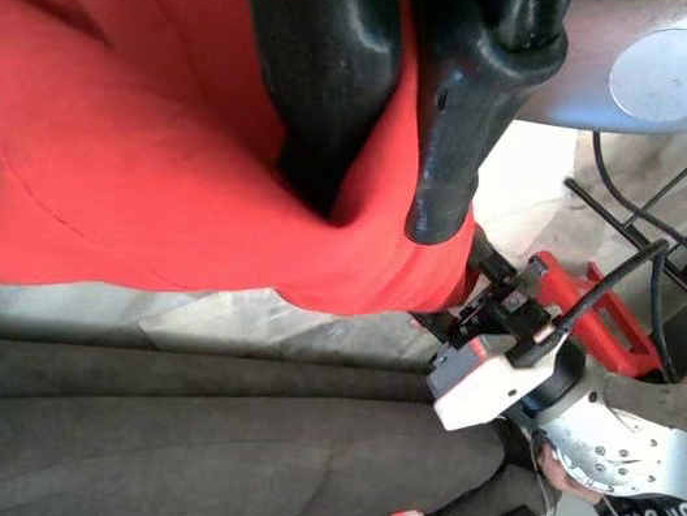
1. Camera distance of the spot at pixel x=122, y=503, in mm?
916
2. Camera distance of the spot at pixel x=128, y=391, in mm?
1025
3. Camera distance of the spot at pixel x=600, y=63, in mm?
272
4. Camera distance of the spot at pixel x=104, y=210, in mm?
72
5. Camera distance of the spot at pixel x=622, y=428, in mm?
264
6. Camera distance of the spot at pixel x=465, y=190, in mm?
78
